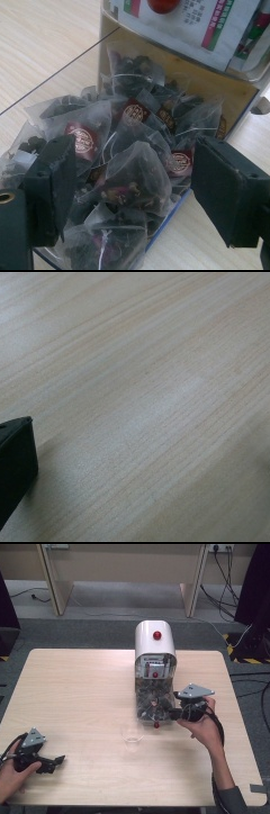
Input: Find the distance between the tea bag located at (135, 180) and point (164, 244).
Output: around 74 mm
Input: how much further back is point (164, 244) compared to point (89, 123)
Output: around 30 mm
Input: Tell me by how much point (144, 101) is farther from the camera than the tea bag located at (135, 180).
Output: around 50 mm
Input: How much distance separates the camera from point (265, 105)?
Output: around 308 mm
